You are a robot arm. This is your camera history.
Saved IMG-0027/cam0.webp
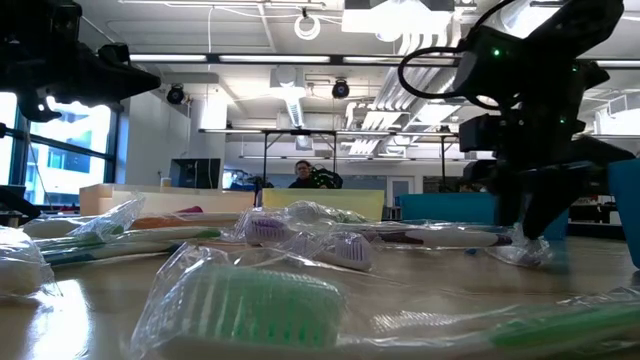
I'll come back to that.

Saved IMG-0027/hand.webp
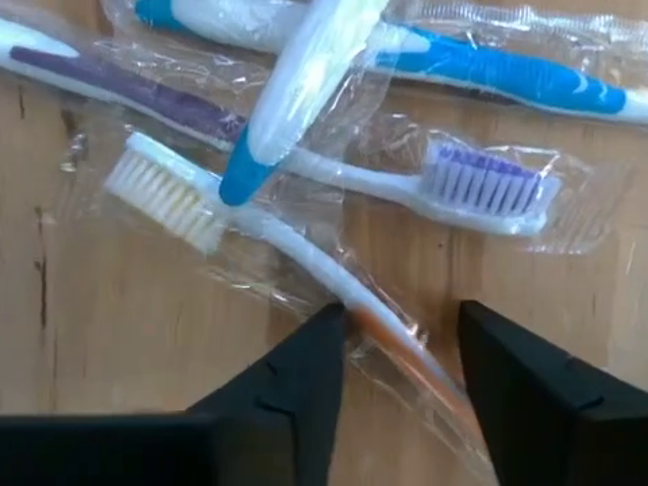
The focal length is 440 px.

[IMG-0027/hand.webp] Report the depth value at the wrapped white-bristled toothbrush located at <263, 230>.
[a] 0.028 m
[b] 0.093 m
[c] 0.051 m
[b] 0.093 m
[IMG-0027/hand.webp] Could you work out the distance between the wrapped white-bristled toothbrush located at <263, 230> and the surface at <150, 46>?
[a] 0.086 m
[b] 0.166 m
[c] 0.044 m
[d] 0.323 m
[c] 0.044 m
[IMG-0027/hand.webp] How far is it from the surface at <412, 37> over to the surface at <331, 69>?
0.018 m.
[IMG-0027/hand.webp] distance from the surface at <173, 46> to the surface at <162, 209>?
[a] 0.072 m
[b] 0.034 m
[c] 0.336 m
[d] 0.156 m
[b] 0.034 m
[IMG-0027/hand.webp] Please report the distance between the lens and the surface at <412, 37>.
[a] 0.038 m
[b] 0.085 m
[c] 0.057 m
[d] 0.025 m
[b] 0.085 m
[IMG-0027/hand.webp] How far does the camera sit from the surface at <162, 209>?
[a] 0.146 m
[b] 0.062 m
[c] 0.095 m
[c] 0.095 m
